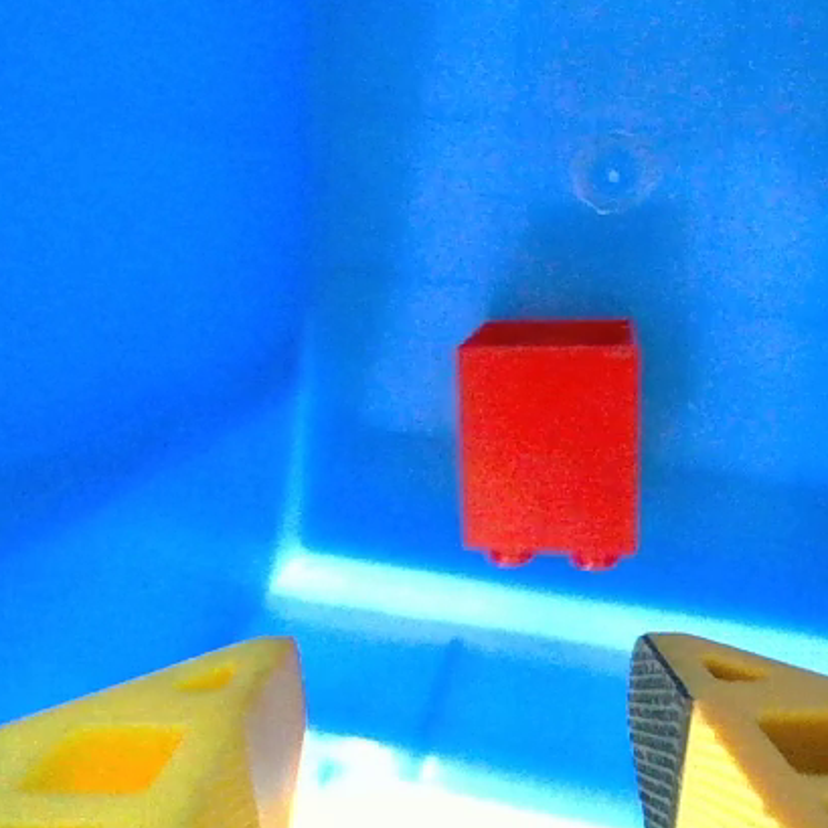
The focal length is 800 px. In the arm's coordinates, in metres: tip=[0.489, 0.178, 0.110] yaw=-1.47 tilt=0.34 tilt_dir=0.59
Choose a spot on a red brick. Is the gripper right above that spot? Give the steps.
Red brick: at (549, 438)
Going straight down, the gripper lands at: (514, 524)
Error right in the picture ≈ 0.007 m
Error up in the picture ≈ 0.016 m
Picture right, in the arm's axes = (cos(yaw), sin(yaw)) = (cos(-1.47), sin(-1.47)) = (0.101, -0.995)
Picture up, in the arm's axes = (-sin(yaw), cos(yaw)) = (0.995, 0.101)
Move = error right · picture right + error up · picture up = 0.007 · (0.101, -0.995) + 0.016 · (0.995, 0.101) = (0.017, -0.005) m
Goal = tip + move = (0.489, 0.178) + (0.017, -0.005) = (0.506, 0.173) m
Length of the move = √(0.017² + (-0.005)²) = 0.018 m
Lined up (within 0.02 m)? 0.018 < 0.02, so yes
